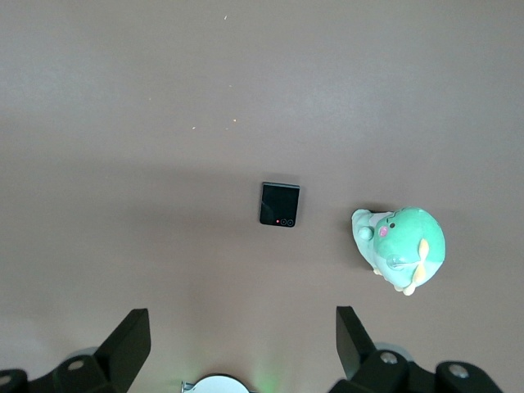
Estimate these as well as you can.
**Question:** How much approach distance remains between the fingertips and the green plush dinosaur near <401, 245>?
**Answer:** About 11.3 inches, forward only.

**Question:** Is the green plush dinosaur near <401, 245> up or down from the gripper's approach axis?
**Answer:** The gripper should go down.

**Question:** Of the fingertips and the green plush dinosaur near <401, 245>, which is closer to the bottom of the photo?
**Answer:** The fingertips are closer to the bottom edge than the green plush dinosaur near <401, 245>.

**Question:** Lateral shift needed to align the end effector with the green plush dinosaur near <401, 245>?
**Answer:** It's 8.4 inches to the right.

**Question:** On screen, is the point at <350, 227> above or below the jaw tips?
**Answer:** The point at <350, 227> appears above the jaw tips in the camera image.

